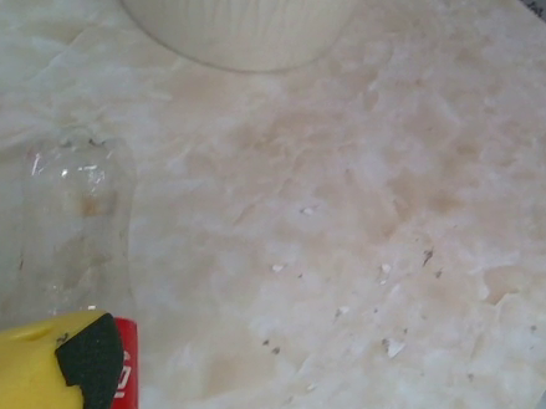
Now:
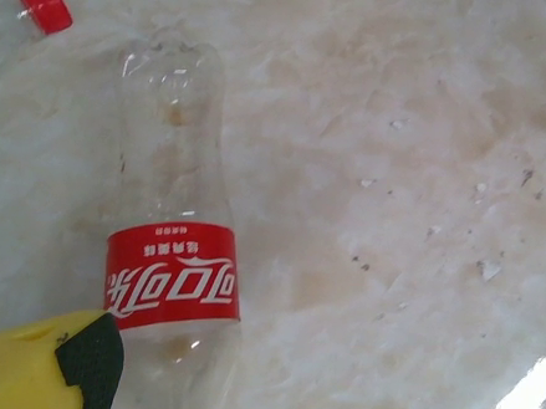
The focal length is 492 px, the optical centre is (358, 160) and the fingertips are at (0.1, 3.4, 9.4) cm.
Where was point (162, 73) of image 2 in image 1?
[75, 167]
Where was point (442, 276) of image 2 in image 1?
[349, 356]
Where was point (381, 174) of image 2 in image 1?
[292, 259]
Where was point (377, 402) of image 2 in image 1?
out of view
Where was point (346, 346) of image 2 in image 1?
out of view
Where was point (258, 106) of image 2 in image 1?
[174, 196]
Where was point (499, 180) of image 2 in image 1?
[402, 261]
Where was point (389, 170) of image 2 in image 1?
[300, 255]
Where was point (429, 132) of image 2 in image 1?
[337, 218]
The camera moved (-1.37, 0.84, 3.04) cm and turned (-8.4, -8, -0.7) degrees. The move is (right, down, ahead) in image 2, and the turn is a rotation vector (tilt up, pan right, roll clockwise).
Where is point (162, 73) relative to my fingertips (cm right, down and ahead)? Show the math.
Match in image 1: (75, 167)
Lens distortion: small
Without the rotation = (75, 167) rotated by (8.4, 8, 0.7) degrees = (159, 93)
Parallax in y = 93 - 73 = 20 px
Pixels from centre = 93 - 160 = -67 px
Depth = (focal length * move down - pixels from centre * move ahead) / parallax = (492 * 0.84 - (-67) * 3.04) / 20 = (413.28 - (-203.68)) / 20 = 616.96 / 20 = 30.8 cm
Right of the camera = (x - centre x) * depth / focal length = (162 - 358) * 30.8 / 492 = -12.3 cm
Down from the camera = (y - centre y) * depth / focal length = (73 - 160) * 30.8 / 492 = -5.4 cm
Offset = (right, down, depth) - fingertips = (-12.3, -5.4, 30.8) - (0.1, 3.4, 9.4) = (-12.4, -8.8, 21.4) cm
Between the fingers? no
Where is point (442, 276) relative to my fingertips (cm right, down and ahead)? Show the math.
Match in image 1: (349, 356)
Lens distortion: small
Without the rotation = (349, 356) rotated by (8.4, 8, 0.7) degrees = (415, 278)
Parallax in x = 415 - 442 = -27 px
Pixels from centre = 415 - 358 = 57 px
Depth = (focal length * move right - pixels from centre * move ahead) / parallax = (492 * (-1.37) - 57 * 3.04) / (-27) = (-674.04 - 173.28) / (-27) = -847.32 / (-27) = 31.4 cm
Right of the camera = (x - centre x) * depth / focal length = (442 - 358) * 31.4 / 492 = 5.4 cm
Down from the camera = (y - centre y) * depth / focal length = (276 - 160) * 31.4 / 492 = 7.4 cm
Offset = (right, down, depth) - fingertips = (5.4, 7.4, 31.4) - (0.1, 3.4, 9.4) = (5.3, 4.0, 22.0) cm
Between the fingers? no
